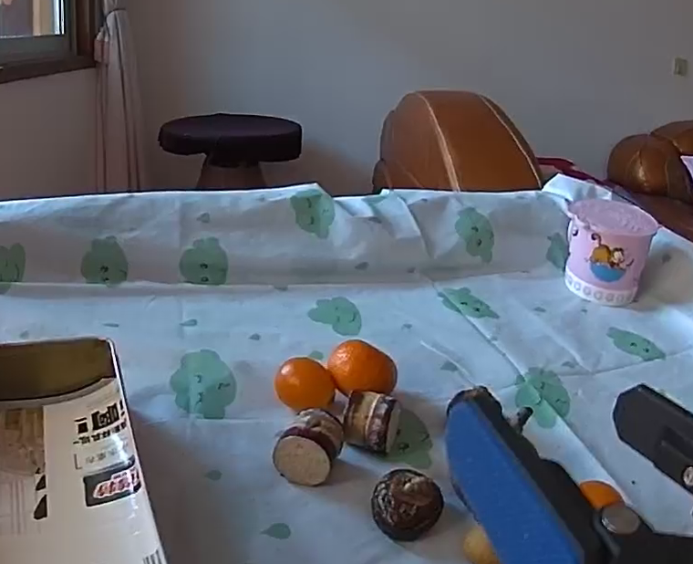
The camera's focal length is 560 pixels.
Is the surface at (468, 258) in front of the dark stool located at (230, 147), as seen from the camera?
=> Yep
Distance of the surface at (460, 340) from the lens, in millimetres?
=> About 445 millimetres
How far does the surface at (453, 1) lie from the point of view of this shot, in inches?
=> About 92.8 inches
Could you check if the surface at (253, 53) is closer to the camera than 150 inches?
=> Yep
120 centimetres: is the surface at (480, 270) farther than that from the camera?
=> Nope
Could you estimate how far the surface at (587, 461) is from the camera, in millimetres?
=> About 319 millimetres
